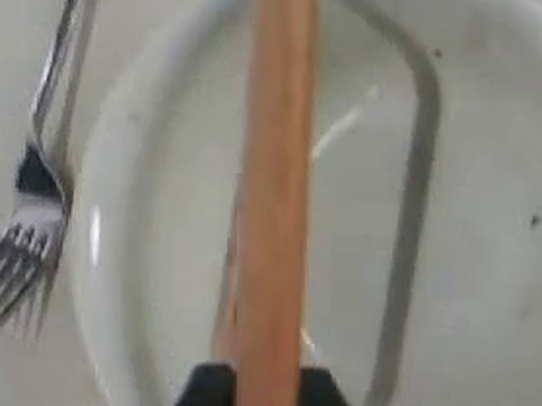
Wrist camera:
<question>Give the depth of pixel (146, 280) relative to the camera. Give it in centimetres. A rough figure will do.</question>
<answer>23 cm</answer>
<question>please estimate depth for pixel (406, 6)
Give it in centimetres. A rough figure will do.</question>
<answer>21 cm</answer>
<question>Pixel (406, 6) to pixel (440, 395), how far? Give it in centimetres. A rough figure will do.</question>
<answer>9 cm</answer>
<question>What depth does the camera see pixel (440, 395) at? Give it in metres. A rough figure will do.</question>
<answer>0.23 m</answer>
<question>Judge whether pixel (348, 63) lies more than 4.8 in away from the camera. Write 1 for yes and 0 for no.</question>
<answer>1</answer>
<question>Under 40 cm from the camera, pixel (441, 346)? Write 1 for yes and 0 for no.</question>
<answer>1</answer>
